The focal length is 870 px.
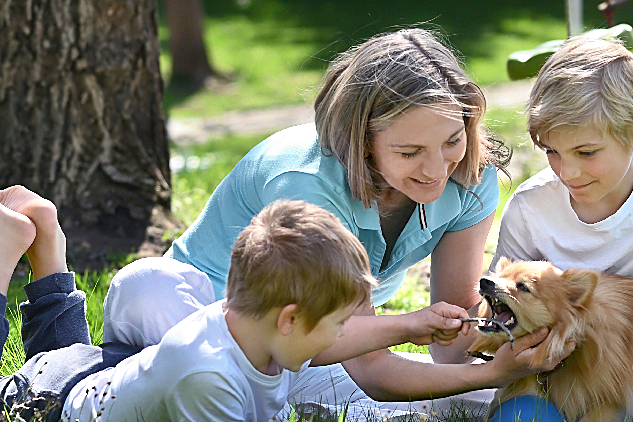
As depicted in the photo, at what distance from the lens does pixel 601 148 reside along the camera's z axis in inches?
108

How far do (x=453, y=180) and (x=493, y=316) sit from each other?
1.72ft

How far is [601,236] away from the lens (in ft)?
9.64

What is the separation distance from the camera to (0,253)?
9.54 feet

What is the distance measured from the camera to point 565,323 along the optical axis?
2.67 meters

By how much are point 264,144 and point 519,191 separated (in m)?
0.92

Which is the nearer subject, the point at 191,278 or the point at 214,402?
the point at 214,402

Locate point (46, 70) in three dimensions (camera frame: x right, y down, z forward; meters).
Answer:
(-1.37, -0.71, 4.49)

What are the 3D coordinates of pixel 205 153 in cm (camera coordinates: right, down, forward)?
(-105, -54, 839)

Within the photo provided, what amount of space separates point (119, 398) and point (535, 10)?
17.8 meters

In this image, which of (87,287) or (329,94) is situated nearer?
(329,94)

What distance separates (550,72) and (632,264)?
0.72m

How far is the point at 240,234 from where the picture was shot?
2.50 metres

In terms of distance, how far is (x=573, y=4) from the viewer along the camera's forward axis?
20.7 feet

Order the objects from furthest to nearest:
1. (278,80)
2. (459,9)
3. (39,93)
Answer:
(459,9) > (278,80) > (39,93)

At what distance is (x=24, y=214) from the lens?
304 centimetres

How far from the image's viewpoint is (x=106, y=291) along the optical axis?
3.83 metres

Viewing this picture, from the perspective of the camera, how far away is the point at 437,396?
9.38 feet

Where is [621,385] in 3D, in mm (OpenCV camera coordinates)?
(958, 547, 2701)

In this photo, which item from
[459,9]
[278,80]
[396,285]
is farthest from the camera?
[459,9]

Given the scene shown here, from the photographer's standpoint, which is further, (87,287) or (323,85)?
(87,287)

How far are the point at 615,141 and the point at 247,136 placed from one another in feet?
26.8

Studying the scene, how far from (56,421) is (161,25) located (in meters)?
17.0
